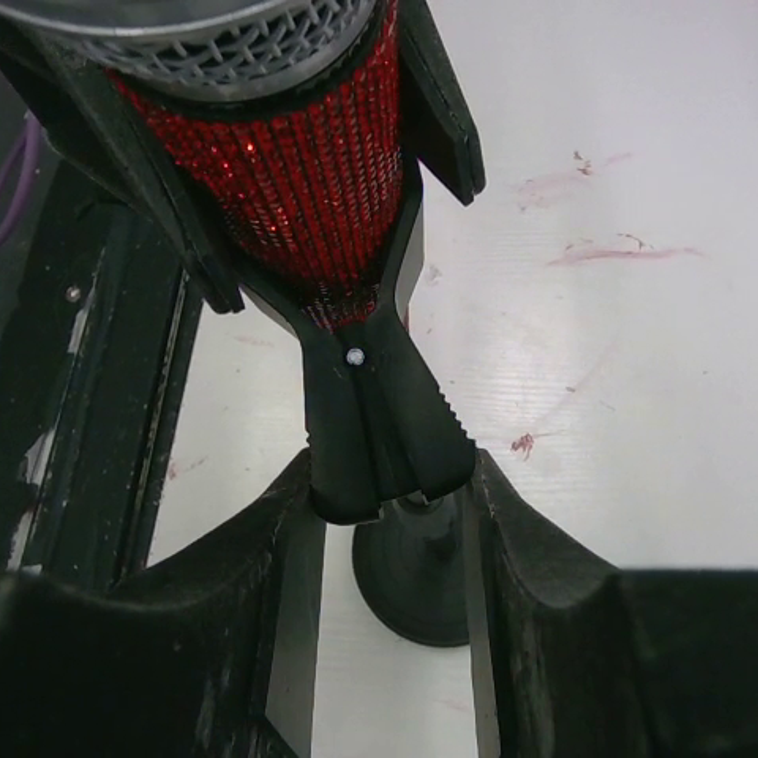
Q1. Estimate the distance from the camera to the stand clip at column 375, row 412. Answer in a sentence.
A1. The range from the camera to the stand clip at column 375, row 412 is 12.2 cm.

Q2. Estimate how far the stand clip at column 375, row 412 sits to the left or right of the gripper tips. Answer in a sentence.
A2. The side offset from the fingertips to the stand clip at column 375, row 412 works out to 0.3 cm left.

